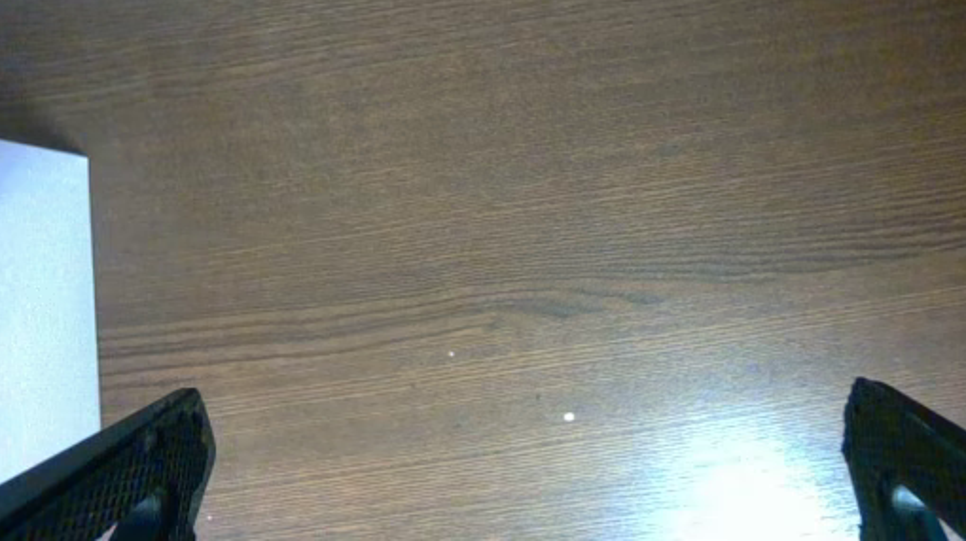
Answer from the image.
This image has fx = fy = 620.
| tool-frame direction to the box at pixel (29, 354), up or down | down |
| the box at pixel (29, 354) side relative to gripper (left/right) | left |
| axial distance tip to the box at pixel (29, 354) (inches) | 6.8 |
